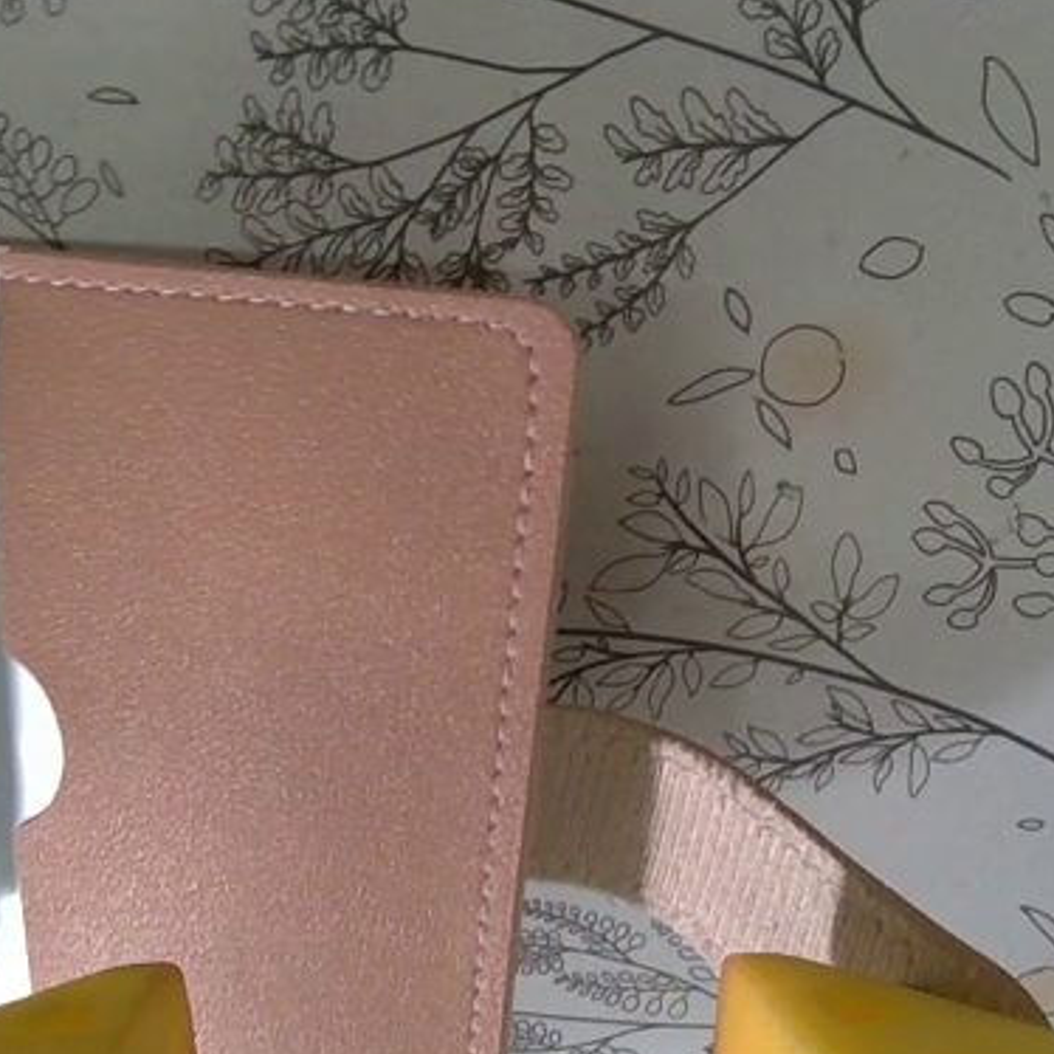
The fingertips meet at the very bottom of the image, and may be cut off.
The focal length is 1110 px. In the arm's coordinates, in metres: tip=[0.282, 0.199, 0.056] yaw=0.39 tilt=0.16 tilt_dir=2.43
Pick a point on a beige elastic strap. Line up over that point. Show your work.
Beige elastic strap: pixel (649, 821)
Going straight down, the gripper lands at: (468, 870)
Gap right in the picture ≈ 0.019 m
Gap up in the picture ≈ 0.003 m
Picture right, in the arm's axes = (cos(yaw), sin(yaw)) = (cos(0.39), sin(0.39)) = (0.925, 0.380)
Picture up, in the arm's axes = (-sin(yaw), cos(yaw)) = (-0.380, 0.925)
Move = gap right × picture right + gap up × picture up = 0.019 × (0.925, 0.380) + 0.003 × (-0.380, 0.925) = (0.016, 0.010) m
New position = tip + move = (0.282, 0.199) + (0.016, 0.010) = (0.298, 0.209) m
Length of the move = √(0.016² + 0.010²) = 0.019 m
Lined up before moving (within 0.02 m)? 0.019 < 0.02, so yes
